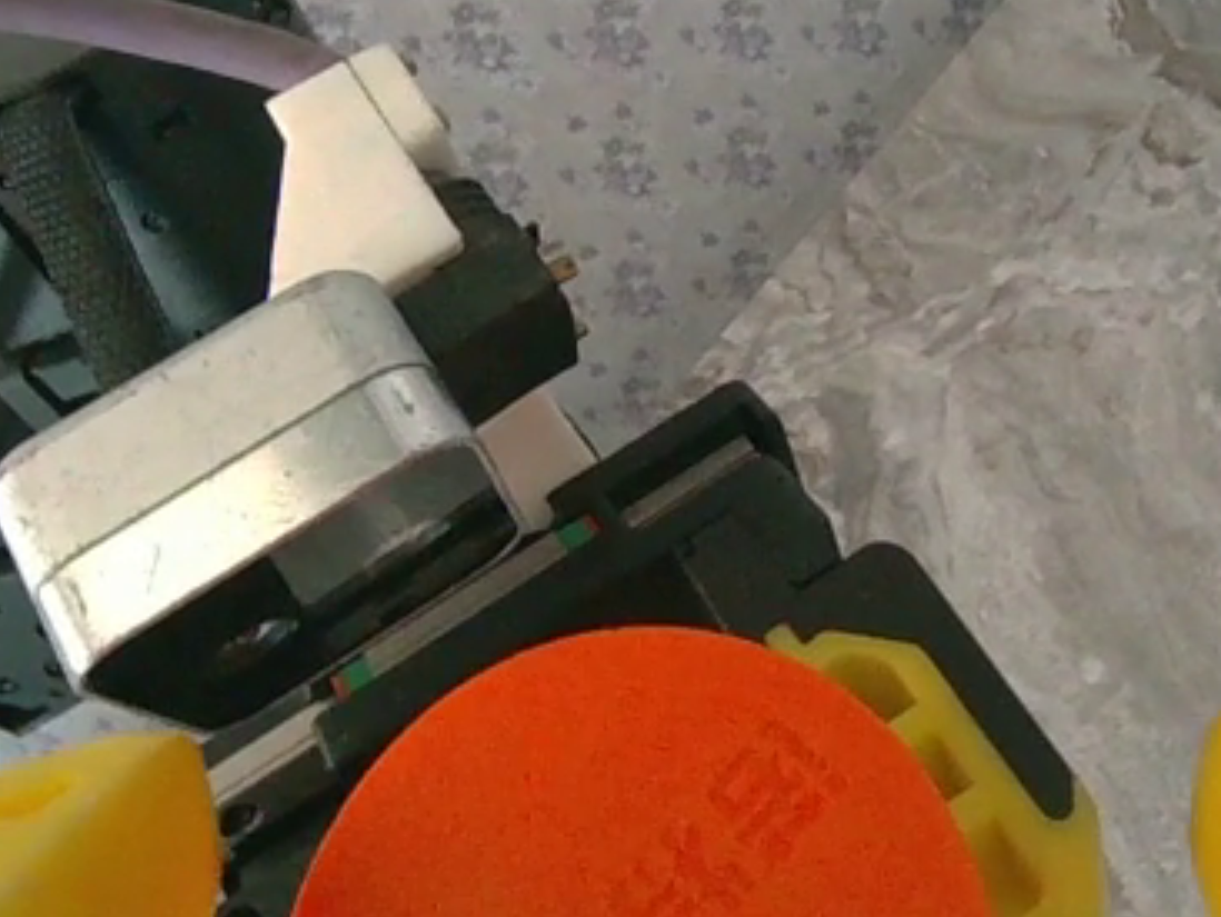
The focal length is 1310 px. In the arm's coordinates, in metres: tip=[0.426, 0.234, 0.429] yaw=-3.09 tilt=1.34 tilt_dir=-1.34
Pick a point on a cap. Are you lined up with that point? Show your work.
Cap: pixel (635, 865)
Spot straight below the gripper: (703, 784)
Gap right in the image ≈ -0.004 m
Gap up in the image ≈ -0.006 m
Image right, in the arm's axes = (cos(yaw), sin(yaw)) = (cos(-3.09), sin(-3.09)) = (-0.999, -0.052)
Image up, in the arm's axes = (-sin(yaw), cos(yaw)) = (0.052, -0.999)
Move = gap right · image right + gap up · image up = -0.004 · (-0.999, -0.052) + (-0.006) · (0.052, -0.999) = (0.004, 0.006) m
Goal = tip + move = (0.426, 0.234) + (0.004, 0.006) = (0.430, 0.240) m
Length of the move = √(0.004² + 0.006²) = 0.007 m
Lined up (within 0.02 m)? 0.007 < 0.02, so yes
